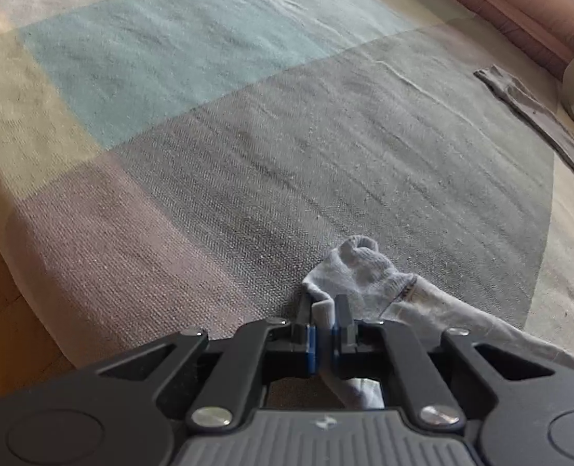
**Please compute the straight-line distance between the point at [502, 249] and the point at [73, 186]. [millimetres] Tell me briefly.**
About 256 mm apart.

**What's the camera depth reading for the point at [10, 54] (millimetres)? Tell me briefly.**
Around 200 mm.

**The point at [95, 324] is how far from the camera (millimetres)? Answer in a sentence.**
The camera is 137 mm from the point at [95, 324].

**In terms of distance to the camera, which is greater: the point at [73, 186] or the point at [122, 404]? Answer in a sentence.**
My answer is the point at [73, 186].

